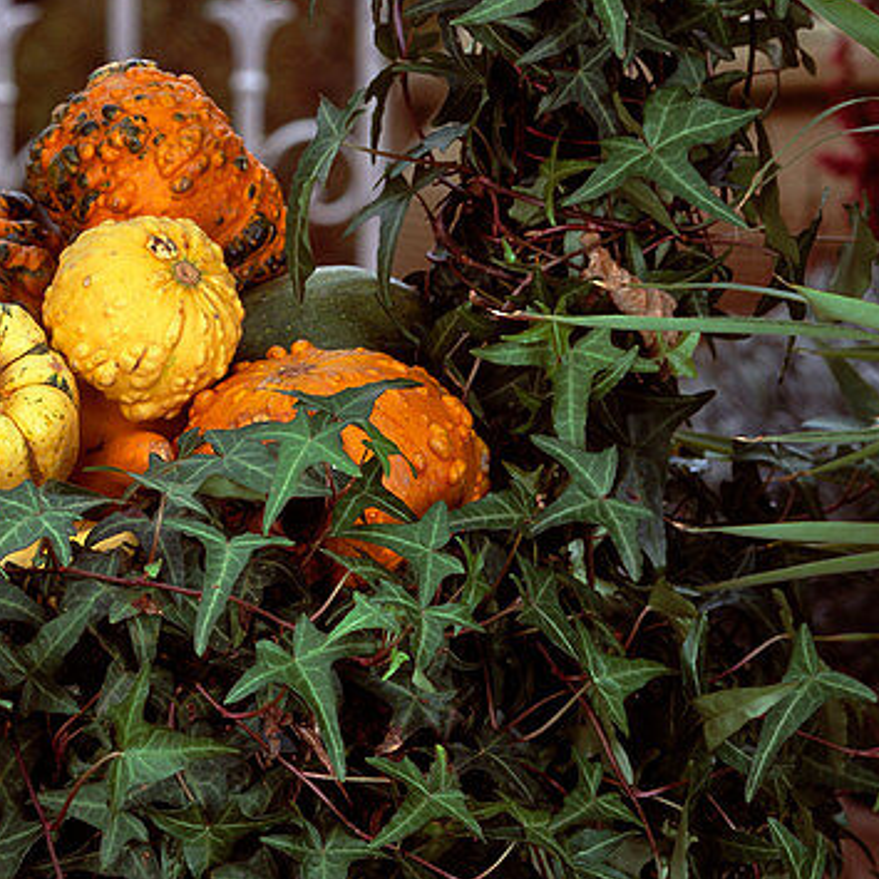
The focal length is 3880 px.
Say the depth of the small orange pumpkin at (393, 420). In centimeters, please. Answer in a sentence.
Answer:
Seen from the camera, the small orange pumpkin at (393, 420) lies at a depth of 145.7cm.
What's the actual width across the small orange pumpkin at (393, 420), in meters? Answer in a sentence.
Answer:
The true width of the small orange pumpkin at (393, 420) is 0.104m.
